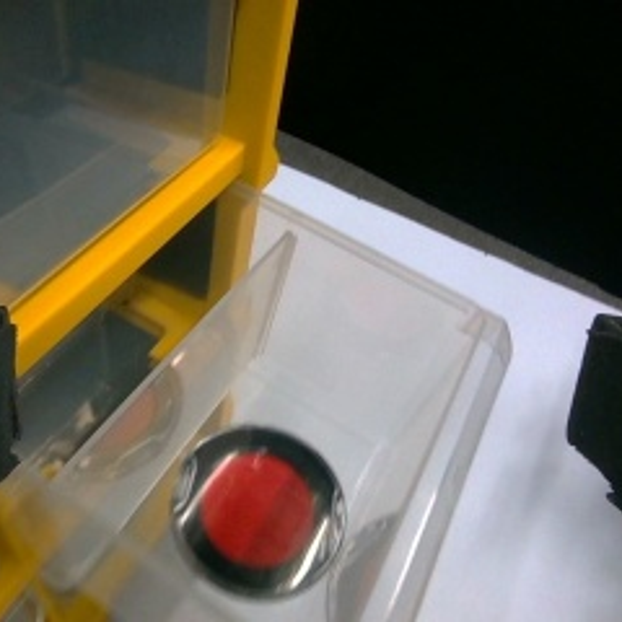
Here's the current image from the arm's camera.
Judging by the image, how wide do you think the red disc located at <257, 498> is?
3.9 cm or so.

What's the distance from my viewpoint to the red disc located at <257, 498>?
Approximately 19.8 cm.

